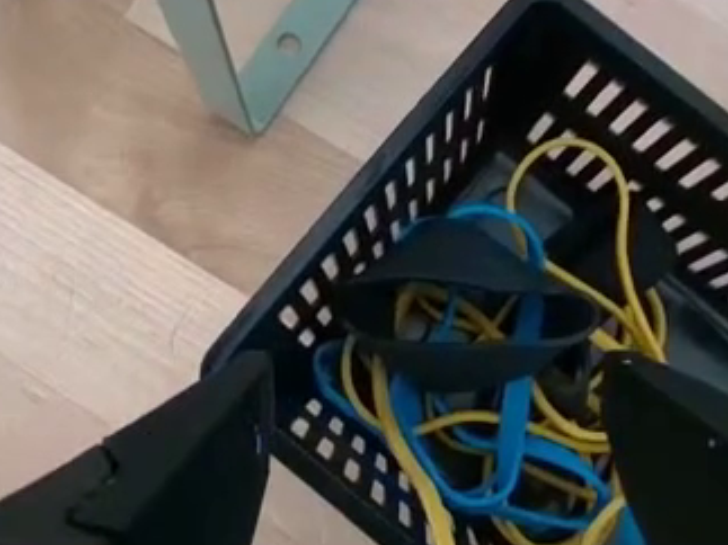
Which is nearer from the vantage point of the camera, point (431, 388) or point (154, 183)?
point (431, 388)

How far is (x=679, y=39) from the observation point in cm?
21.3

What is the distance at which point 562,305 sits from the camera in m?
0.170

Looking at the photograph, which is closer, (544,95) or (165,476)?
(165,476)

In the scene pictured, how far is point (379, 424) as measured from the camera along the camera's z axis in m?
0.172

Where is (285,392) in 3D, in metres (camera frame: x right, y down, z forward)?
(-0.018, 0.027, 0.168)

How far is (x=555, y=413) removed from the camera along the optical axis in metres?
0.173

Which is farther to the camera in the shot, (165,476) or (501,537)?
(501,537)

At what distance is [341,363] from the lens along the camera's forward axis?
0.182m

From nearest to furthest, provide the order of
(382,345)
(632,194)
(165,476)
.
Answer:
(165,476), (382,345), (632,194)

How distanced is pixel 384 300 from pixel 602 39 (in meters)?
0.076

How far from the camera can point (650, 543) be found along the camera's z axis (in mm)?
92

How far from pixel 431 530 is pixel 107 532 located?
0.097 meters

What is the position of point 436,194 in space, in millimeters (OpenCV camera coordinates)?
(18, -20, 186)

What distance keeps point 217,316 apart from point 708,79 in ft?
0.513

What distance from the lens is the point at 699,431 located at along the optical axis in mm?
80

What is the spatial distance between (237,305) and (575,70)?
0.336 ft

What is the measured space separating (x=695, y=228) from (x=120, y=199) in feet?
0.486

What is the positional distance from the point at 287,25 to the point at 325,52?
0.013m

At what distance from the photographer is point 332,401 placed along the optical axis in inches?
7.14

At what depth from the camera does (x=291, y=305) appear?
0.152 meters

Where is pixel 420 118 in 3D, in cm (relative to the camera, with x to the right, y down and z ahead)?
(1.2, -3.1, 14.8)

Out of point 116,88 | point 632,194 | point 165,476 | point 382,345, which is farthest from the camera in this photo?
point 116,88
